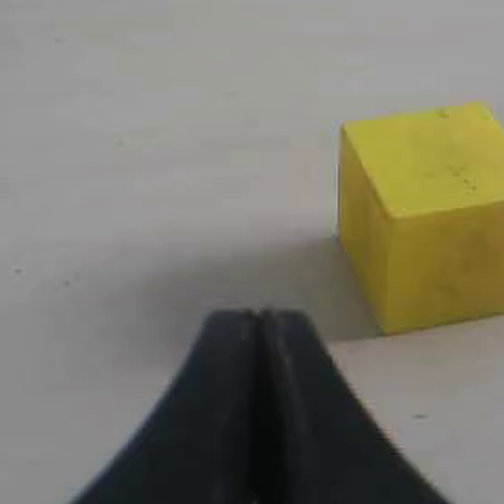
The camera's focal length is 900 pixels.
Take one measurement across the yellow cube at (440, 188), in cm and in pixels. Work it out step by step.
Physical size ≈ 8.1 cm
Edges: (429, 110), (461, 319)
Size in pixels = √((461 − 429)² + (319 − 110)²) = 211 px
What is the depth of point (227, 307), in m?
0.358
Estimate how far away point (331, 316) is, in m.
0.351
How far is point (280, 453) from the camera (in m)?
0.085
